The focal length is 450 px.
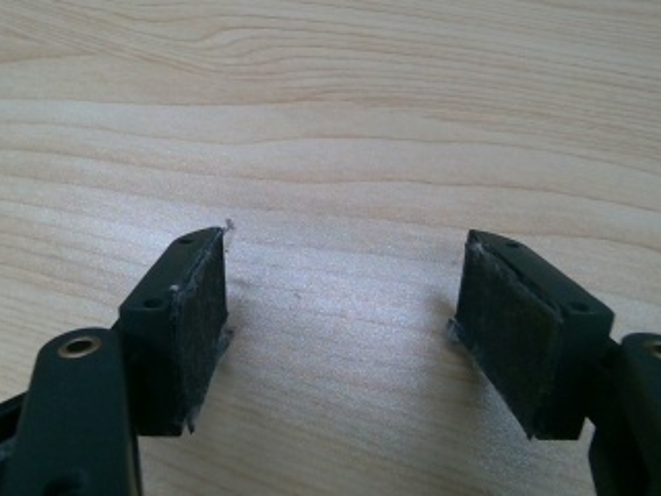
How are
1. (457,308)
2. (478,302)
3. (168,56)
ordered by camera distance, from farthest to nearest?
(168,56) > (457,308) > (478,302)

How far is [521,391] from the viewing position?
0.074m

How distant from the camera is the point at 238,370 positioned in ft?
0.332

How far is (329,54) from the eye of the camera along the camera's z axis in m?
0.155

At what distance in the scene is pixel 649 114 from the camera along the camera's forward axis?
0.149 meters

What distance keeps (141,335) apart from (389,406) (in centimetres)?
5.8

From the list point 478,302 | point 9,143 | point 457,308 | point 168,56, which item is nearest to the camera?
point 478,302

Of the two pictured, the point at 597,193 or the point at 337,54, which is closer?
the point at 597,193

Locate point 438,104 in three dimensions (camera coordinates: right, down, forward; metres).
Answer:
(0.035, -0.046, 0.146)

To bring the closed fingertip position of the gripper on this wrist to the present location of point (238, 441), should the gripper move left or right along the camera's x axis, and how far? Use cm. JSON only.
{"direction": "left", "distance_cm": 2.2}

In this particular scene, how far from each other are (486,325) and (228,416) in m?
0.057

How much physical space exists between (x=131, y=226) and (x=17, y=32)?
100mm

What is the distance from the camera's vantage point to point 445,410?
0.100 metres

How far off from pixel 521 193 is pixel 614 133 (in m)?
0.042

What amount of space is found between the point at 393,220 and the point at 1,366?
0.102 metres

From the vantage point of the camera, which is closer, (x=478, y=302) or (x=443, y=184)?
(x=478, y=302)

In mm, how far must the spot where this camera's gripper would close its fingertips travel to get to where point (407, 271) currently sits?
17

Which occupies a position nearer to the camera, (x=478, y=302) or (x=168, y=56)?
(x=478, y=302)

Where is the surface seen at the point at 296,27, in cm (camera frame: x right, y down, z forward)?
(-1.2, -8.0, 16.2)

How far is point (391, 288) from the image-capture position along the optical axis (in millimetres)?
114

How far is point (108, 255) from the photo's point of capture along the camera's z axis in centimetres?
11.3

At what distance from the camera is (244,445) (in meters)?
0.094

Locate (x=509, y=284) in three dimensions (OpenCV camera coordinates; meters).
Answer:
(0.030, 0.006, 0.078)

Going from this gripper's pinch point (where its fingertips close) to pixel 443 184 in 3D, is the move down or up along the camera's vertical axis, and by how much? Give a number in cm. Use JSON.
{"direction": "up", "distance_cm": 2.4}

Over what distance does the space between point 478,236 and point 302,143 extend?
6.5 centimetres

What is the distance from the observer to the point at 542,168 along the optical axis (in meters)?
0.136

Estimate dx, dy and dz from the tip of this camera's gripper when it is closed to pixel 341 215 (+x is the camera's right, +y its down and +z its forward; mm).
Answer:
(0, -15, 11)
